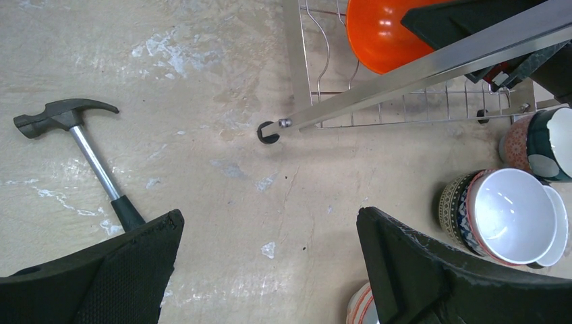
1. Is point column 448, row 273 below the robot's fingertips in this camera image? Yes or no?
Yes.
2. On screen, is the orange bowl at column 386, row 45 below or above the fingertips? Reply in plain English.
The orange bowl at column 386, row 45 appears above the fingertips in the image.
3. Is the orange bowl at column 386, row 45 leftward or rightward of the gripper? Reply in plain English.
The orange bowl at column 386, row 45 lies to the gripper's right.
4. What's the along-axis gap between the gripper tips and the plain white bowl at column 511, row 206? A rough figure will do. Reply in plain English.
For the fingertips to be even with the plain white bowl at column 511, row 206, the arm must advance 13 cm.
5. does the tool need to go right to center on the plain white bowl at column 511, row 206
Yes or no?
yes
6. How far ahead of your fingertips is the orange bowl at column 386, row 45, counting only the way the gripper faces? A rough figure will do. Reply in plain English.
The fingertips would draw level with the orange bowl at column 386, row 45 after a forward move of 18 cm.
